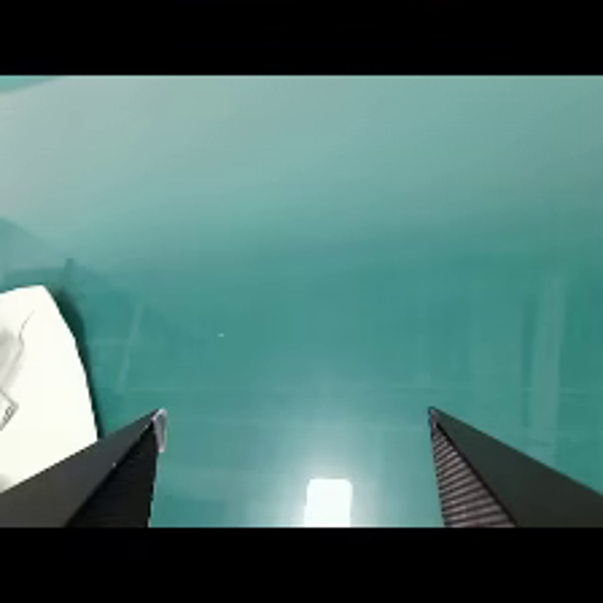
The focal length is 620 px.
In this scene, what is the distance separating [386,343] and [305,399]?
7.1cm

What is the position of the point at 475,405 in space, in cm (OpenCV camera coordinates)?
(13.7, 4.5, 39.6)

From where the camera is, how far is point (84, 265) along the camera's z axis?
1.935 feet

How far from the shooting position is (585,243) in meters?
0.40

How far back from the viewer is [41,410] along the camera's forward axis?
54.6 cm

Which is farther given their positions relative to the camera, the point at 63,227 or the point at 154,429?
the point at 63,227

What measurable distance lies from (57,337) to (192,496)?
0.20 meters

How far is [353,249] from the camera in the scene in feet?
1.55

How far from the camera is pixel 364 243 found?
469 millimetres

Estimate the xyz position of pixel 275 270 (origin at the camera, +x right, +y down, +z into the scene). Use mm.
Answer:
(11, -52, 495)

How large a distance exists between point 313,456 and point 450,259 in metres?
0.17

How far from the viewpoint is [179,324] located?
518 millimetres

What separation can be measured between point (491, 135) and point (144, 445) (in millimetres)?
405

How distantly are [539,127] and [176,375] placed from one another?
0.33 meters

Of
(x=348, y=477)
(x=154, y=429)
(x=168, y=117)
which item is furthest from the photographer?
(x=168, y=117)

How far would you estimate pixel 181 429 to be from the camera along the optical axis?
1.583 ft

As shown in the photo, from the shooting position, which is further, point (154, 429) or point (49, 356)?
point (49, 356)

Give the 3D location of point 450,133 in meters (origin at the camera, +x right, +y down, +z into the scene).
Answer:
(0.144, -0.154, 0.472)

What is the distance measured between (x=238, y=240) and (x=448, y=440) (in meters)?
0.38

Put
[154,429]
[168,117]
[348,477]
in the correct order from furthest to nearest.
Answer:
1. [168,117]
2. [348,477]
3. [154,429]

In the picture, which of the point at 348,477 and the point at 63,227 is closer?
the point at 348,477

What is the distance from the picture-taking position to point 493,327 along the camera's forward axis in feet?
1.34

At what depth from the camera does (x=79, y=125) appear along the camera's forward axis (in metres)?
0.67
